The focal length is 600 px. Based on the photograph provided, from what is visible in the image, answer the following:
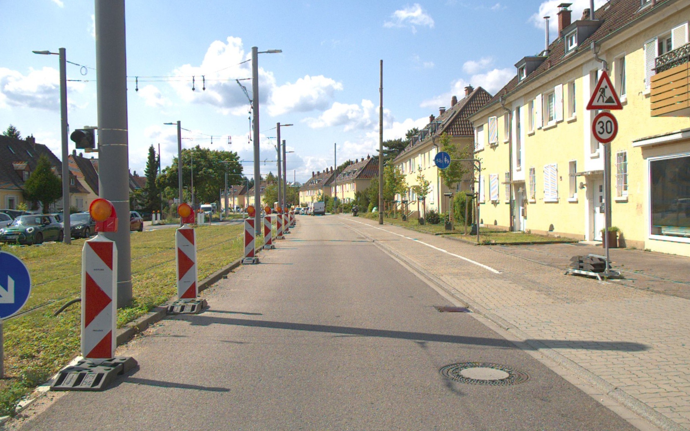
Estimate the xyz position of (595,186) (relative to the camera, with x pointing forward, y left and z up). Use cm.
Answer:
(2096, -880, 96)

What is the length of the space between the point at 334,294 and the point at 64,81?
74.3ft

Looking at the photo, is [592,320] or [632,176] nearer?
[592,320]

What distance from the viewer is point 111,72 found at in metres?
8.52

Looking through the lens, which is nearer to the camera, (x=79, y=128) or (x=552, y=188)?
(x=79, y=128)

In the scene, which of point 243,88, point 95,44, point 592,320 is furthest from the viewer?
point 243,88

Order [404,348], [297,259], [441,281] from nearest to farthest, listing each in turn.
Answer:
[404,348] → [441,281] → [297,259]

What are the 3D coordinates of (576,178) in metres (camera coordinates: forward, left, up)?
(22.59, -8.73, 1.32)

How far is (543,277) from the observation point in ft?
40.2

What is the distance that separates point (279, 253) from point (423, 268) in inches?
266

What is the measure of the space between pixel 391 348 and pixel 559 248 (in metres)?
13.8

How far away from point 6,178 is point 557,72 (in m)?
57.3

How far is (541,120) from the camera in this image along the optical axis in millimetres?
25148

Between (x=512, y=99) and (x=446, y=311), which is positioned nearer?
(x=446, y=311)

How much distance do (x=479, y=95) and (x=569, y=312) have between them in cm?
4215

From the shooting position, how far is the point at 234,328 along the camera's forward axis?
759 centimetres

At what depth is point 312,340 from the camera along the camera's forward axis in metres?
6.89

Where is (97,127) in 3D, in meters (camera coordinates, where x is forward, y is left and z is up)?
(8.68, 3.55, 1.21)

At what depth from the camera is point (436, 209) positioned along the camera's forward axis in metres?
44.9

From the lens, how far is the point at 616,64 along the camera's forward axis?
1904 centimetres

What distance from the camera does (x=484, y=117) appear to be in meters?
34.1

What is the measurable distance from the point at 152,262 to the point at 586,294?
1354 cm

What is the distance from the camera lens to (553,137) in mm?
24220
